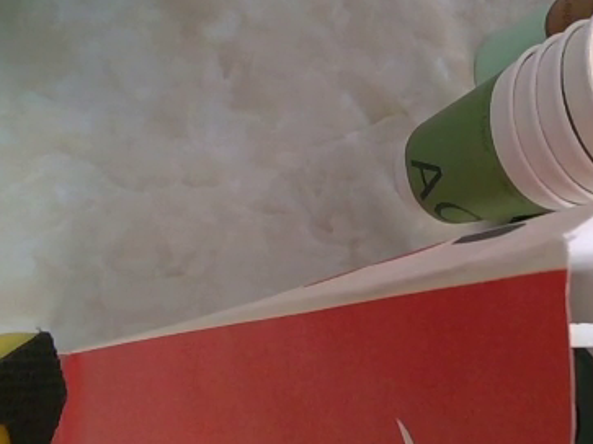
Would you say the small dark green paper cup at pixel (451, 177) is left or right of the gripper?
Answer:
With respect to the fingers, the small dark green paper cup at pixel (451, 177) is located on the right.
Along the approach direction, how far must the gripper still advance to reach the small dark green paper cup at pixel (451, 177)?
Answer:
Only counting the approach direction, the small dark green paper cup at pixel (451, 177) is forward of the fingertip plane by 9.2 in.
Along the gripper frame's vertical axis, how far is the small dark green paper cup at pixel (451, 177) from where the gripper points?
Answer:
The up/down move of the end effector in its own frame that lines it up with the small dark green paper cup at pixel (451, 177) is 3.9 in down.
